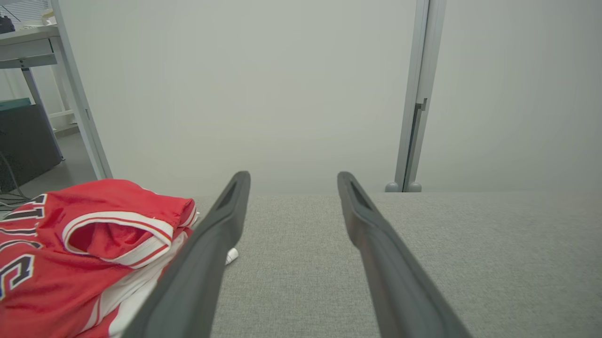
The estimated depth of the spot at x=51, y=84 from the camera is 89.9 in.
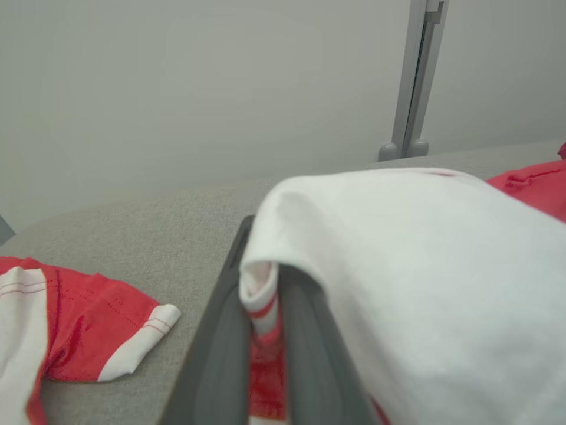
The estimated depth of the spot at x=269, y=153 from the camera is 24.6 in.
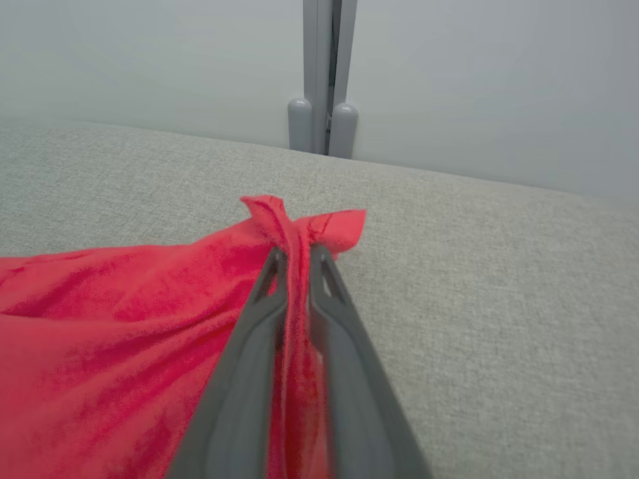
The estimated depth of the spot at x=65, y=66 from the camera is 20.4 in.
